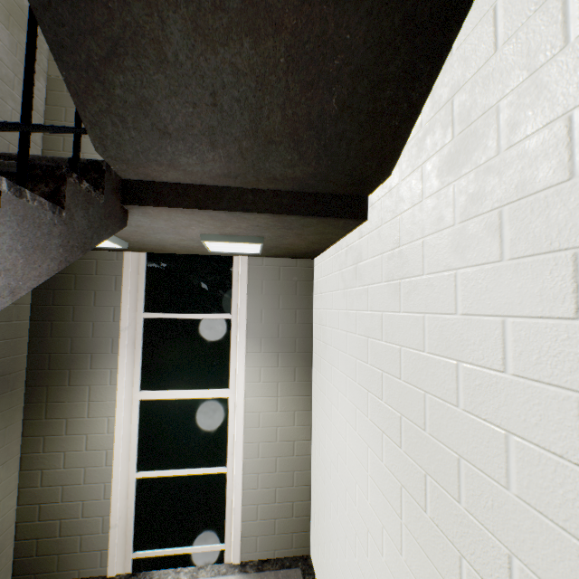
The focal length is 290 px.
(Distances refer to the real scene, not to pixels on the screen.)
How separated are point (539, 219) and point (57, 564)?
15.5 ft

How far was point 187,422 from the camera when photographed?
334cm

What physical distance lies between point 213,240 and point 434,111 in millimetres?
1699

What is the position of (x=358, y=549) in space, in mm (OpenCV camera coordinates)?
(456, 1713, 1906)

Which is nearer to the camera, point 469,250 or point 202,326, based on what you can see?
point 469,250

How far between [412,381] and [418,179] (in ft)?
3.05

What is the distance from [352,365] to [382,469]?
2.19 ft

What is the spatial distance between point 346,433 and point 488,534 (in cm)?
133

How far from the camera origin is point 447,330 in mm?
1110

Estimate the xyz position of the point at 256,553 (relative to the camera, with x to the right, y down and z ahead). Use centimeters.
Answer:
(-36, 290, 318)

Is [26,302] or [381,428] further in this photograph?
[26,302]

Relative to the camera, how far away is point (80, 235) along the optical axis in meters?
1.28

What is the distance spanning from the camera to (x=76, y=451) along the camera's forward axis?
300cm

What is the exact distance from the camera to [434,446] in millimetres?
1167

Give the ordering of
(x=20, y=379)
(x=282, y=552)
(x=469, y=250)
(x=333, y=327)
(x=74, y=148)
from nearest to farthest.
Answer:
(x=469, y=250) → (x=74, y=148) → (x=333, y=327) → (x=20, y=379) → (x=282, y=552)

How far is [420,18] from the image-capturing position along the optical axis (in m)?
1.04

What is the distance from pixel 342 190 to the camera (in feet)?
5.90

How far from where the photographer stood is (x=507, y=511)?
2.74 ft

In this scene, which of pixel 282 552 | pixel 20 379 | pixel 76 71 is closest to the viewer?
pixel 76 71

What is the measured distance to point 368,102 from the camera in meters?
1.27

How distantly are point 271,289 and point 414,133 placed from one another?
2284 mm

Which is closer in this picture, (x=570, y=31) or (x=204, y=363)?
(x=570, y=31)

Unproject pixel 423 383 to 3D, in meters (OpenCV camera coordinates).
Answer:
(0.58, 0.40, 1.25)
